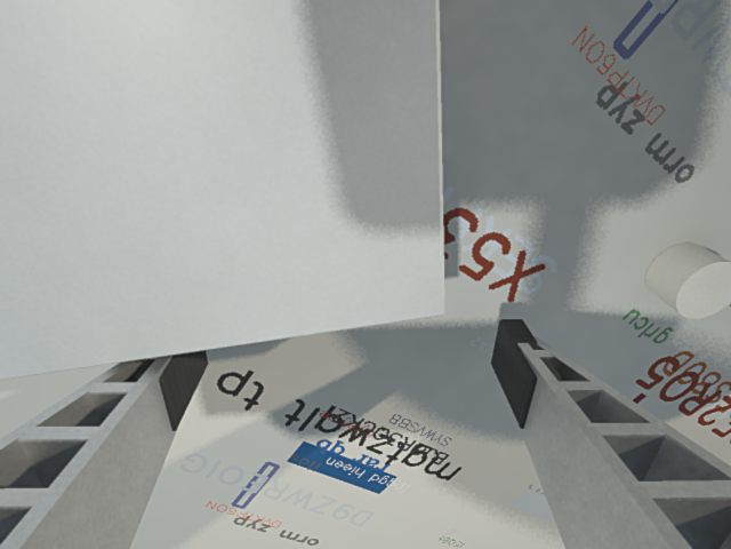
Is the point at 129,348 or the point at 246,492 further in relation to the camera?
the point at 246,492

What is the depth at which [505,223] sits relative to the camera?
0.388ft

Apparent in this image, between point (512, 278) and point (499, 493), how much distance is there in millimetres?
109

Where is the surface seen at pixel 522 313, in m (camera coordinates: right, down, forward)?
(0.051, 0.013, 0.134)

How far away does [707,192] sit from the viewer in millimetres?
120

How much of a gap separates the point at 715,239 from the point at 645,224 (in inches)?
1.01

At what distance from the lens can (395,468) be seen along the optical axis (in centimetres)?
16.6

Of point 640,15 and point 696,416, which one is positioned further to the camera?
point 696,416

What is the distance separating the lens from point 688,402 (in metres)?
0.163

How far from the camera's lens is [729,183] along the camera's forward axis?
0.119 meters

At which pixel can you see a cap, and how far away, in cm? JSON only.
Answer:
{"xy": [691, 280], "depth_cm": 11.8}

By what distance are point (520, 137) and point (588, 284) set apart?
0.181 feet

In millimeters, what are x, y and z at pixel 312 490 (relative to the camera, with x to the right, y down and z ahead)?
(-22, 88, 167)

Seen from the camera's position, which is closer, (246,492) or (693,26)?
(693,26)

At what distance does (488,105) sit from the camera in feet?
0.336

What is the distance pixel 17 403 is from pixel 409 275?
135 mm

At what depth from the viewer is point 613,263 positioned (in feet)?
0.421

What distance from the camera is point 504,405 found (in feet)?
0.505
